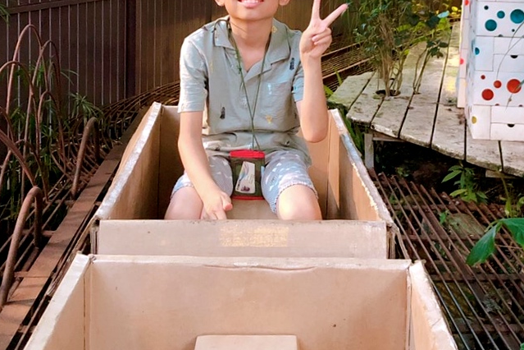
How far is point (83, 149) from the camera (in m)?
3.08
